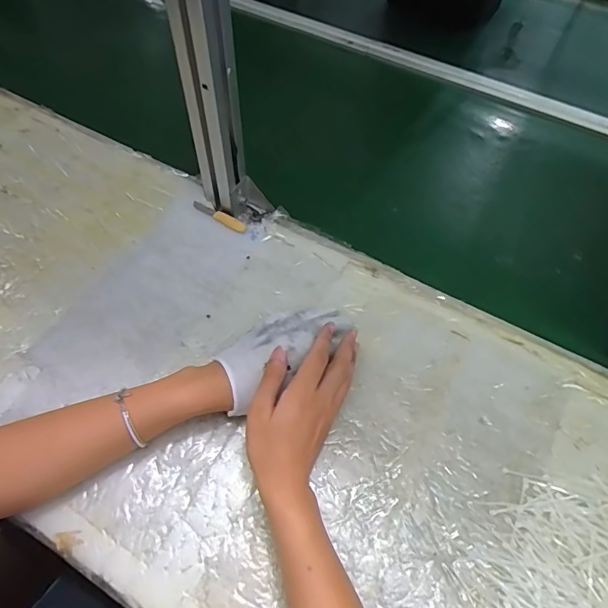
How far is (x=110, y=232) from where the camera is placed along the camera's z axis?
23.20 inches

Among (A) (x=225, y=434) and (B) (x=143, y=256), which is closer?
(A) (x=225, y=434)

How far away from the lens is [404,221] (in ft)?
3.36

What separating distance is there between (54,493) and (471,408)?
0.40 m

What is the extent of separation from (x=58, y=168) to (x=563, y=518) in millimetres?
714

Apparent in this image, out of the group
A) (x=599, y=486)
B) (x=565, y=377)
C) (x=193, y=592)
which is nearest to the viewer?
(x=193, y=592)

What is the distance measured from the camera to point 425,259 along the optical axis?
1041mm

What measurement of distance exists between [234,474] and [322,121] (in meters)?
0.74

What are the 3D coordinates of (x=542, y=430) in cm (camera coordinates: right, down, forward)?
(23.8, 12.6, 46.5)

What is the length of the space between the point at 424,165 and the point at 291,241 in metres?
0.48

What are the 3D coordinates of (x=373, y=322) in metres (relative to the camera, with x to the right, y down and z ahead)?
(0.079, 0.021, 0.526)

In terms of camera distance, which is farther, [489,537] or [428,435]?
[428,435]

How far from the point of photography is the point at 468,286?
101.8 cm

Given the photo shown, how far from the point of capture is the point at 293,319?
491 millimetres

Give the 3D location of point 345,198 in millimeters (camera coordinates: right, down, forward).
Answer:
(94, -238, 1048)

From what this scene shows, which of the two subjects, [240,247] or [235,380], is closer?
[235,380]

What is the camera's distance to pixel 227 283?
0.55 metres

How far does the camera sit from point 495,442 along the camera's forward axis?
45.9 cm

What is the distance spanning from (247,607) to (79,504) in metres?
0.17

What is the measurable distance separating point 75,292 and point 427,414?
0.41m

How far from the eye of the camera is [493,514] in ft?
1.39

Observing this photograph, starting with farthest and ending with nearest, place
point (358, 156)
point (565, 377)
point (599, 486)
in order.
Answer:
1. point (358, 156)
2. point (565, 377)
3. point (599, 486)

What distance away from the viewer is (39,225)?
587 millimetres
